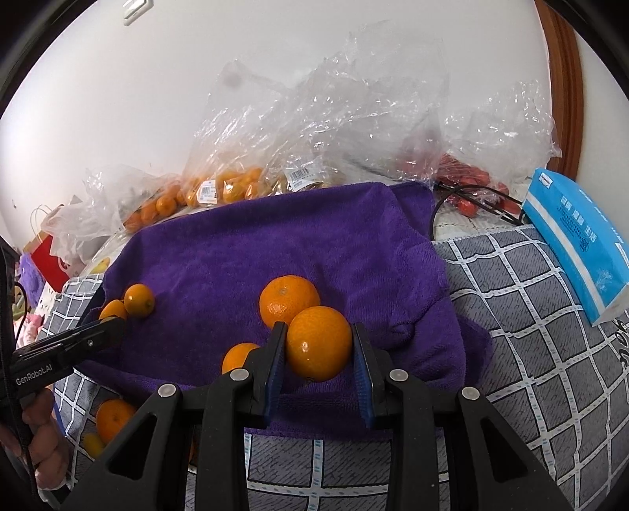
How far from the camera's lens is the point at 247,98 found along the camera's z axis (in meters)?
0.274

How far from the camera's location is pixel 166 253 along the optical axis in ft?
0.858

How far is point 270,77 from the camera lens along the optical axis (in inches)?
11.53

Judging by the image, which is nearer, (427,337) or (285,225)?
(427,337)

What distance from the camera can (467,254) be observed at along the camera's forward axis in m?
0.184

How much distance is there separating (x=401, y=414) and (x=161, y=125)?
21.79 inches

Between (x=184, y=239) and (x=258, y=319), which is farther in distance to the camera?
(x=184, y=239)

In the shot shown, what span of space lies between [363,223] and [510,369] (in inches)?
6.97

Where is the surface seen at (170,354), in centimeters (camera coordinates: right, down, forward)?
(-11.7, 6.8, 15.6)

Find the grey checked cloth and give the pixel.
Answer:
[531, 354]

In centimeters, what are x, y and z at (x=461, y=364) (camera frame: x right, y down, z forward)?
(6.4, 4.4, 9.0)

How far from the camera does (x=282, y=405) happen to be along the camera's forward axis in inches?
3.76

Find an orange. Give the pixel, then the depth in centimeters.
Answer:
[319, 344], 9.7 centimeters

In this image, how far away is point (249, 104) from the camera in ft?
0.927

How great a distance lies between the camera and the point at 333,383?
0.128 m

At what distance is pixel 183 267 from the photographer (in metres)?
0.238

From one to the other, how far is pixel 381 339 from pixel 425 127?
0.208 meters

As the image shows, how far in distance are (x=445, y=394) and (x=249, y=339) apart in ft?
0.428

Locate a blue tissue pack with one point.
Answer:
(578,240)

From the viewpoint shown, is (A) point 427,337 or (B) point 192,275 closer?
(A) point 427,337
